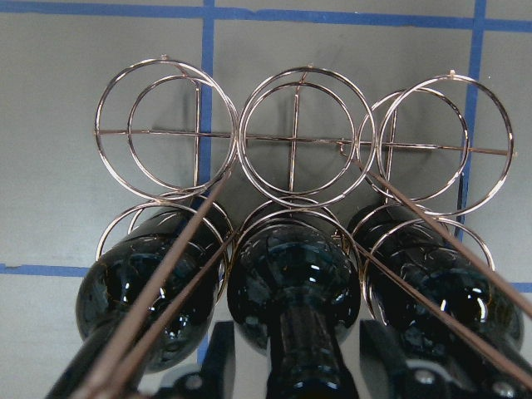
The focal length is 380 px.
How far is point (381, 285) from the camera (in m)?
0.235
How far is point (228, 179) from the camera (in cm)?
35.0
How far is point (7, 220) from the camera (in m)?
0.356
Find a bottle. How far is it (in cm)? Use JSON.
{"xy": [294, 287], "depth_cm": 18.0}
